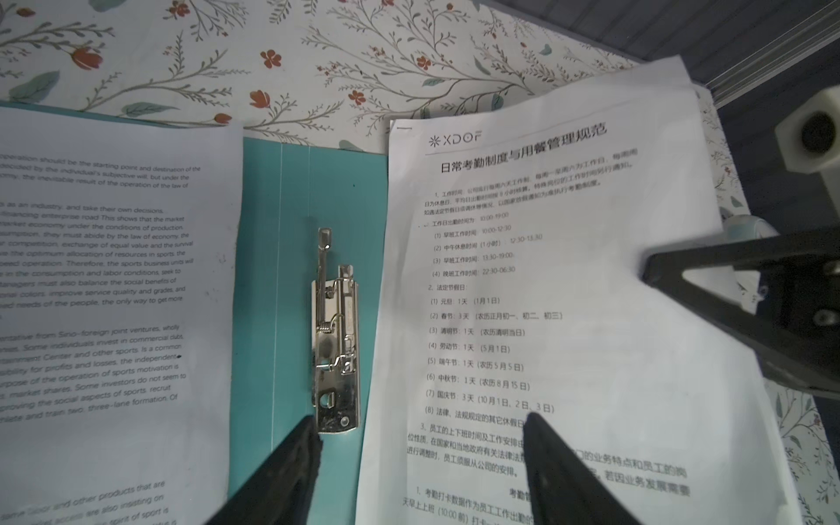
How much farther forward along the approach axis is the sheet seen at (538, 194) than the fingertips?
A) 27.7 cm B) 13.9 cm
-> B
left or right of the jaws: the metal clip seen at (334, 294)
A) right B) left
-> B
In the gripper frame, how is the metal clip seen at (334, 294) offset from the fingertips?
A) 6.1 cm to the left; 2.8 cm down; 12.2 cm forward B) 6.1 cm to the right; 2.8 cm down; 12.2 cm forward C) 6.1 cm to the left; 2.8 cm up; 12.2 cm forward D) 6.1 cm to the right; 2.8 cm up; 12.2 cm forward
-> A
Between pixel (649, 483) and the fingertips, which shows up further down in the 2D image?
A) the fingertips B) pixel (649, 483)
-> B
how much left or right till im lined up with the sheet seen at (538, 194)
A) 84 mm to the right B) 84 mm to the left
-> A
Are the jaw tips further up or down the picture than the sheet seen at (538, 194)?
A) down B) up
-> A
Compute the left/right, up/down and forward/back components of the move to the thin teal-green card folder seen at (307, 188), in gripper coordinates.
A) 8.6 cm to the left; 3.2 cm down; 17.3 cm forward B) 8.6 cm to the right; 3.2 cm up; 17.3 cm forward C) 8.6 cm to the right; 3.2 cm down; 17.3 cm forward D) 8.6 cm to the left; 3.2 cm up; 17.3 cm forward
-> D
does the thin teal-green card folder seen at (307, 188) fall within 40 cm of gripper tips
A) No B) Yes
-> B
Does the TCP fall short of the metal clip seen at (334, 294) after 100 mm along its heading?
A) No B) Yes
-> B
